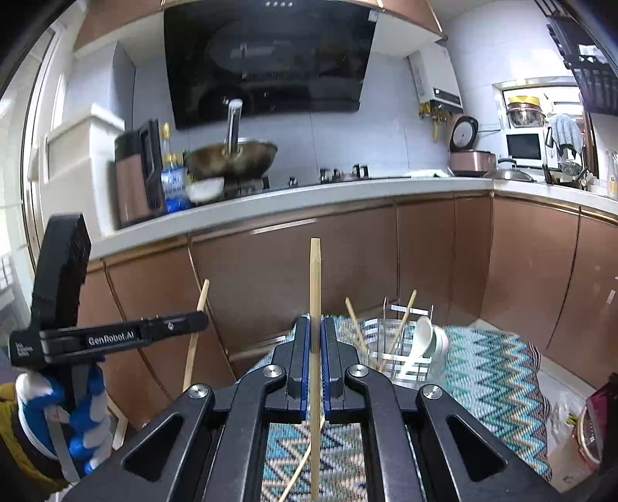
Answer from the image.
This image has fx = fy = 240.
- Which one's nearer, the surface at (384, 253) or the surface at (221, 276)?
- The surface at (221, 276)
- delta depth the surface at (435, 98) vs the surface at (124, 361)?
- About 0.565 m
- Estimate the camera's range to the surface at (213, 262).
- About 0.531 m
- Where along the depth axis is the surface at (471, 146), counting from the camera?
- About 1.238 m
